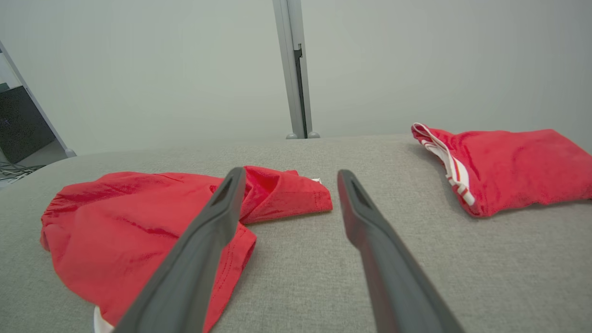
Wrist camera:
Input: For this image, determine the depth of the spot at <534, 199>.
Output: 23.2 centimetres
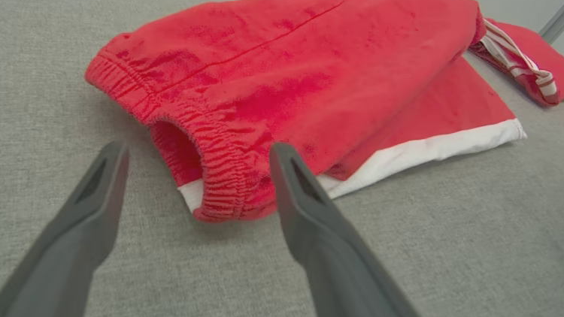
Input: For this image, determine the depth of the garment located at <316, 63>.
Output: 22.1 centimetres
